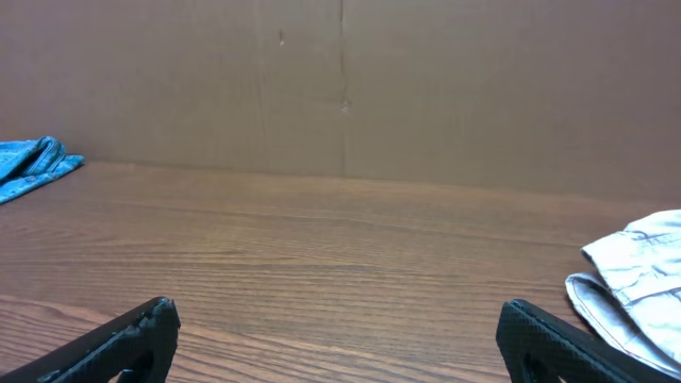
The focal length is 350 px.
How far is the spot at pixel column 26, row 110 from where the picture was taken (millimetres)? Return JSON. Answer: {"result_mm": 723}
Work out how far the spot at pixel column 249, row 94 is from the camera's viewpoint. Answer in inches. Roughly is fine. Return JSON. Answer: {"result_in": 24}
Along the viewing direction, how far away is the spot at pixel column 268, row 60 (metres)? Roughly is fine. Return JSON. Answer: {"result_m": 0.58}
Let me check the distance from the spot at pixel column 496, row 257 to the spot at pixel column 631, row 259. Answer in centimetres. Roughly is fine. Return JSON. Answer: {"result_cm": 13}
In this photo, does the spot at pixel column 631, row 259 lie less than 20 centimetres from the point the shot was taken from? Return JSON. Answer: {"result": false}
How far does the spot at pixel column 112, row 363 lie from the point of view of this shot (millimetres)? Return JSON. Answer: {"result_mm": 69}
